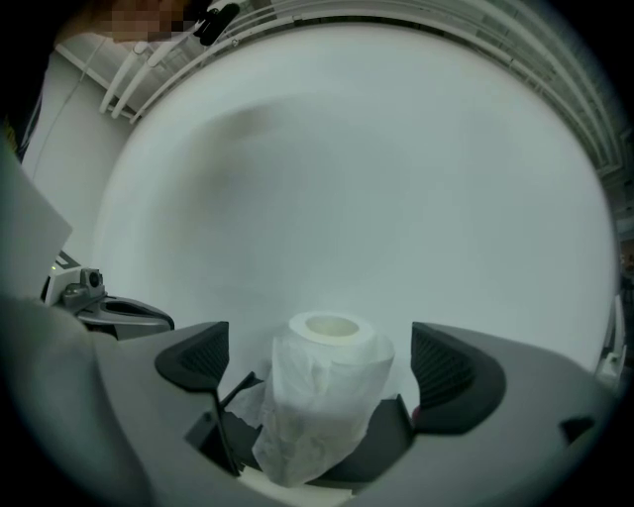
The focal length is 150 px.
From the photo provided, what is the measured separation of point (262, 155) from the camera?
18.5 cm

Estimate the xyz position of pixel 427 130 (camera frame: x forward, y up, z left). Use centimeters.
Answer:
(15.2, 17.7, -15.9)

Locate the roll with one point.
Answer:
[326, 397]

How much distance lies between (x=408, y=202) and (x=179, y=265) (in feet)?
1.126

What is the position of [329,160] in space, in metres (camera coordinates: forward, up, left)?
(0.171, 0.115, -0.014)

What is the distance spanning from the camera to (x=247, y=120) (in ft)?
0.663

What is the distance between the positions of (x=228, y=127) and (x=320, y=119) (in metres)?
0.179

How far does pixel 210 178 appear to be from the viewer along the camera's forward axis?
7.77 inches

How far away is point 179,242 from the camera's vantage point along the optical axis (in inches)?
7.63

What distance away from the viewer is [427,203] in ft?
0.514

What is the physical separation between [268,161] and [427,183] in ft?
0.693

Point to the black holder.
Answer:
(391, 447)

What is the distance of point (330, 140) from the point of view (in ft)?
0.563

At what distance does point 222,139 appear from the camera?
20.6cm

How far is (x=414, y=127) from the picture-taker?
155 mm

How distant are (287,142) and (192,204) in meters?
0.182
